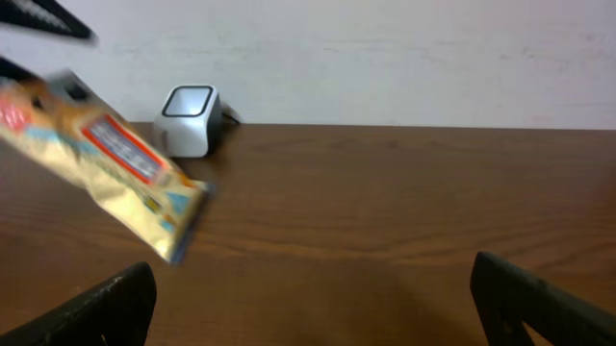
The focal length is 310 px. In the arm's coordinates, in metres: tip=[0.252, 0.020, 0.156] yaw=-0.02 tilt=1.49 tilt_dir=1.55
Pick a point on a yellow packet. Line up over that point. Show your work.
Yellow packet: at (69, 133)
Where the gripper would land: below the image
Offset right in the image ≈ -0.222 m
Offset up in the image ≈ 0.203 m
Image right, in the arm's axes = (cos(yaw), sin(yaw)) = (cos(-0.02), sin(-0.02)) = (1.000, -0.020)
Image up, in the arm's axes = (-sin(yaw), cos(yaw)) = (0.020, 1.000)
Move = offset right · image right + offset up · image up = -0.222 · (1.000, -0.020) + 0.203 · (0.020, 1.000) = (-0.218, 0.207) m
New position = tip + move = (0.252, 0.020) + (-0.218, 0.207) = (0.034, 0.227) m
Length of the move = √((-0.218)² + 0.207²) = 0.301 m
Already lined up (within 0.02 m)? 0.301 ≥ 0.02, so no
